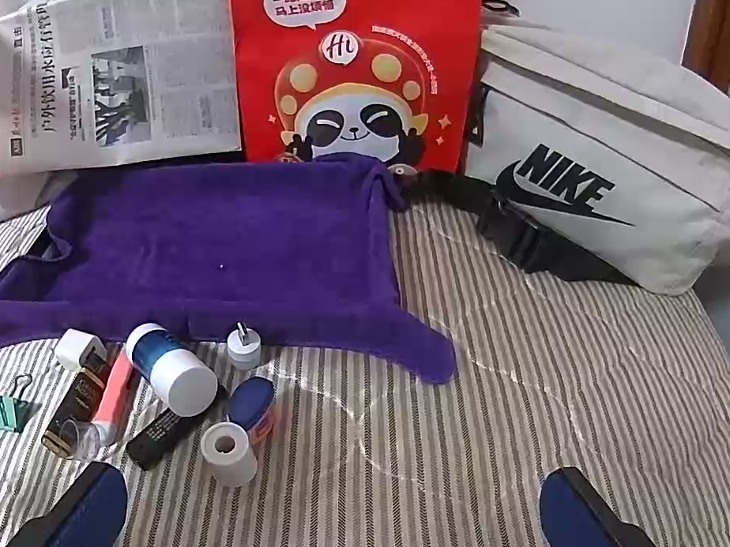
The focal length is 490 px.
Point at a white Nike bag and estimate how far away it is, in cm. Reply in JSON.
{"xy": [611, 146], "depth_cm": 35.0}
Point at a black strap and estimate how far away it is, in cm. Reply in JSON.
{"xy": [536, 249], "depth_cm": 39.9}
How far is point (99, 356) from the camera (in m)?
0.33
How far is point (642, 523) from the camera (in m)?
0.25
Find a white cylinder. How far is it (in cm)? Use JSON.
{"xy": [229, 455], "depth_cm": 26.6}
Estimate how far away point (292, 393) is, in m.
0.33
